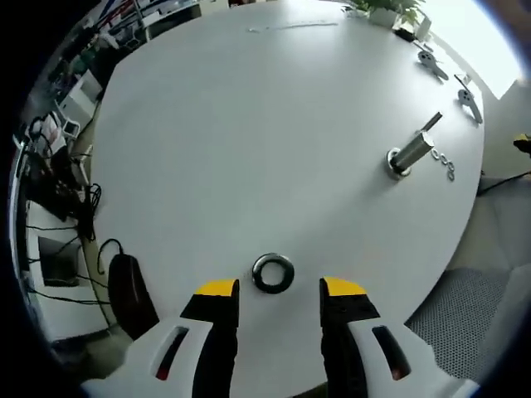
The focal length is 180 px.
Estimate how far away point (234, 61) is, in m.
0.226
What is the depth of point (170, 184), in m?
0.166
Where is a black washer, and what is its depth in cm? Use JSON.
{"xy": [271, 257], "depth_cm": 14.6}
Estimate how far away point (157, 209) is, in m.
0.159
